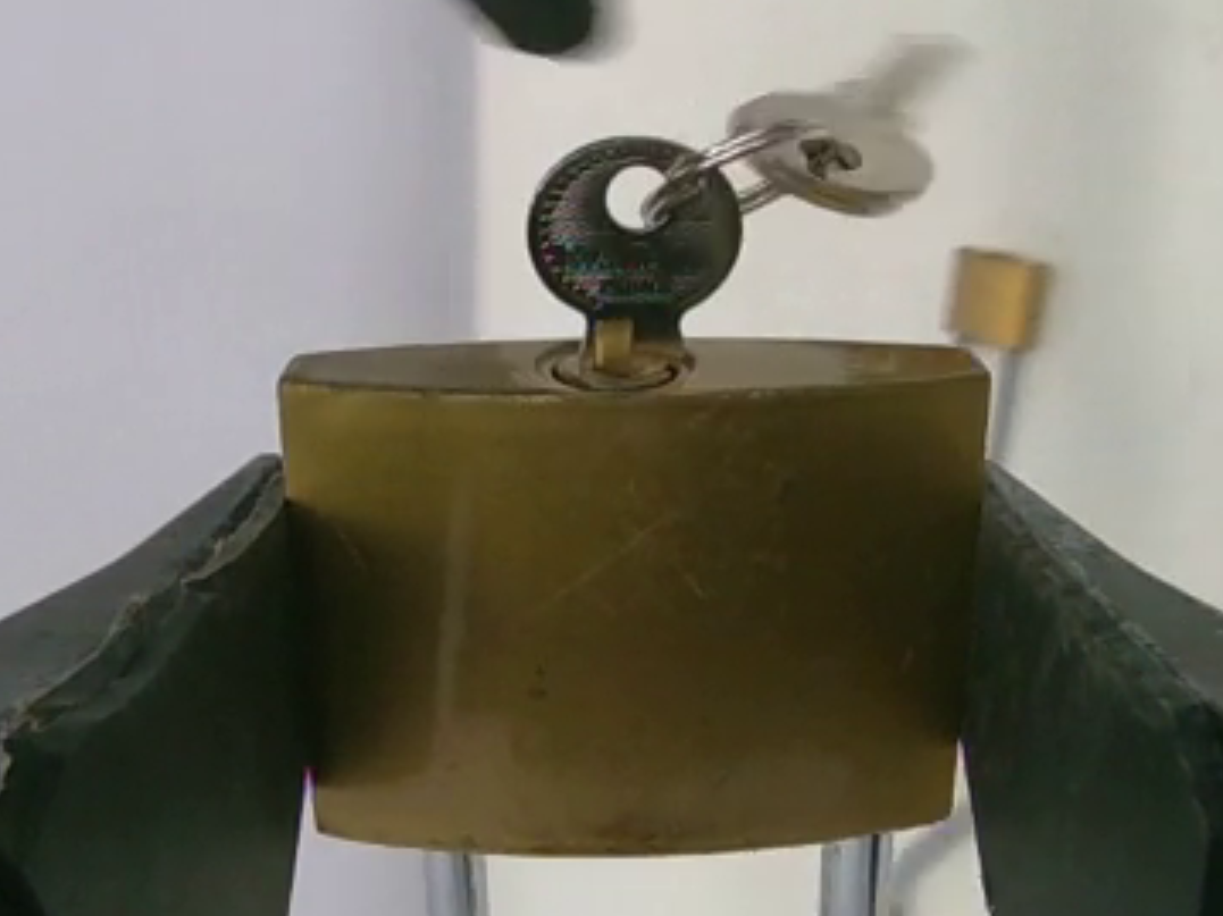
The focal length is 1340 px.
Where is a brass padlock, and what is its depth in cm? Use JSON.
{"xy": [638, 573], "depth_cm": 12.0}
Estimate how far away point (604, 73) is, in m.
0.609
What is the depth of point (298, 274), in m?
0.693
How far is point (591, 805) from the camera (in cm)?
12.3
